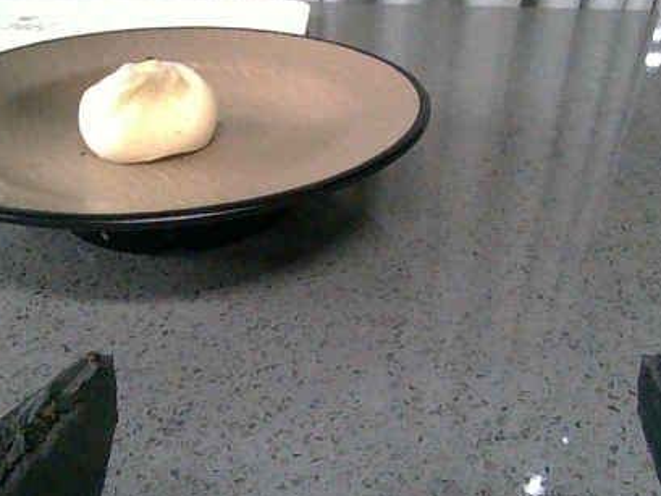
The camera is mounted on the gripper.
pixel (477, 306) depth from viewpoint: 235 mm.
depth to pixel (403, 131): 256 mm.
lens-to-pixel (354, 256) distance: 262 mm.
